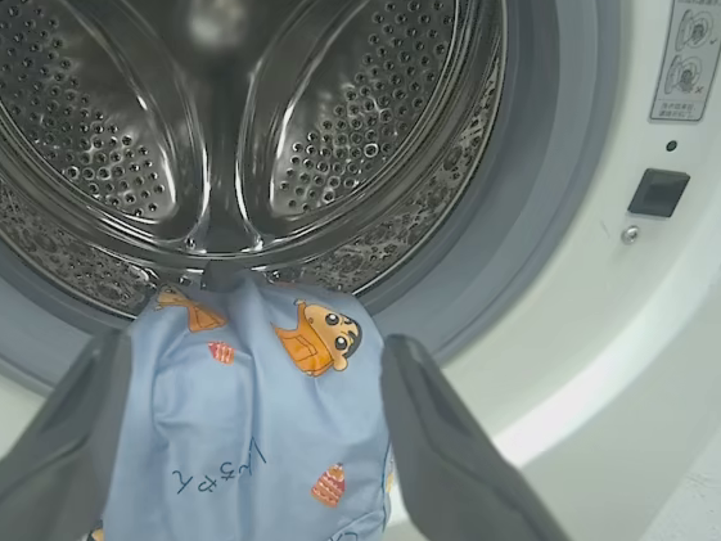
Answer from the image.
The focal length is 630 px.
Depth estimate for the clothes seen at (237, 477), please. Use millimetres. Number only.
Answer: 325
Is the point at (616, 483) more distant from the camera than 170 mm? Answer yes or no.
Answer: yes
Given the point at (513, 186) and the point at (103, 291), return the one farther from the camera.
Answer: point at (103, 291)
